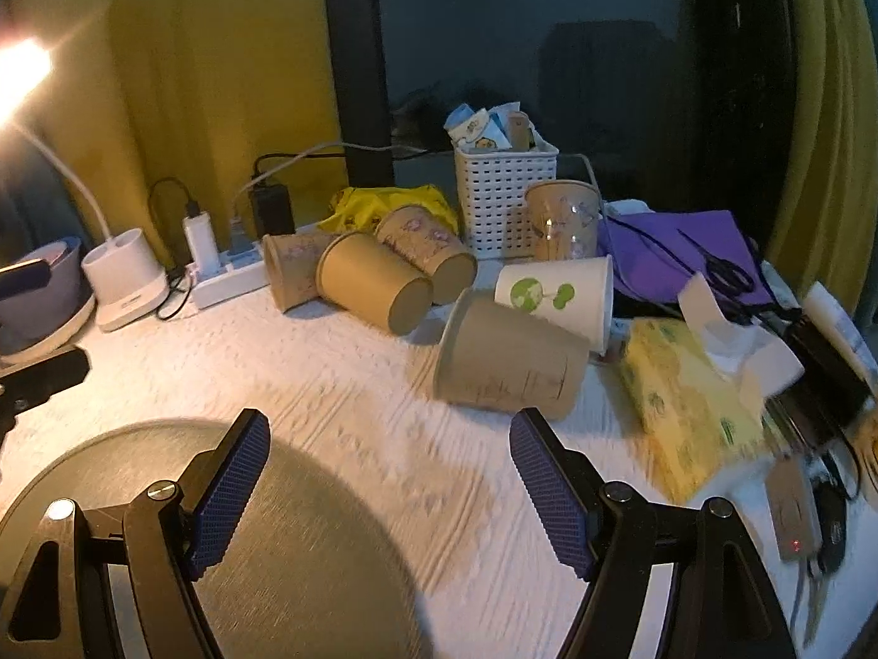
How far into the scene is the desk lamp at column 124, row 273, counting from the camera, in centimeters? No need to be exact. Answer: The desk lamp at column 124, row 273 appears at a camera distance of 38 centimeters.
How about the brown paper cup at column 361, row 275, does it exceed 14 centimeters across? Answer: No.
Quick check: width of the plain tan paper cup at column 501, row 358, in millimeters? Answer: The width across the plain tan paper cup at column 501, row 358 works out to 58 millimeters.
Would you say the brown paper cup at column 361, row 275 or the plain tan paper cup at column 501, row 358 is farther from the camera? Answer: For the brown paper cup at column 361, row 275 versus the plain tan paper cup at column 501, row 358, the deeper object is the brown paper cup.
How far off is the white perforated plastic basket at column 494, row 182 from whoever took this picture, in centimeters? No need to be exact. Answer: The z-distance from the camera to the white perforated plastic basket at column 494, row 182 is 35 centimeters.
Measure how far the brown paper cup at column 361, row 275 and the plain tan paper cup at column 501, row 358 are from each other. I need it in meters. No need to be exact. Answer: The vector from the brown paper cup at column 361, row 275 to the plain tan paper cup at column 501, row 358 has a length of 0.14 meters.
